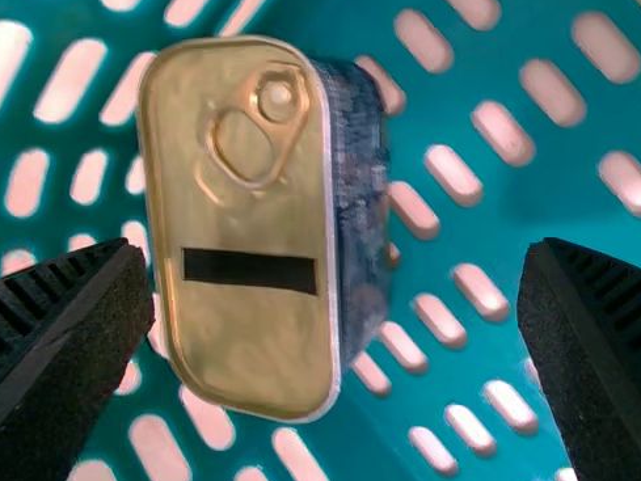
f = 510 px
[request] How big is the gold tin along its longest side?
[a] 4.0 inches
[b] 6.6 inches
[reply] a
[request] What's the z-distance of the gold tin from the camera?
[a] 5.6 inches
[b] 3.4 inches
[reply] a
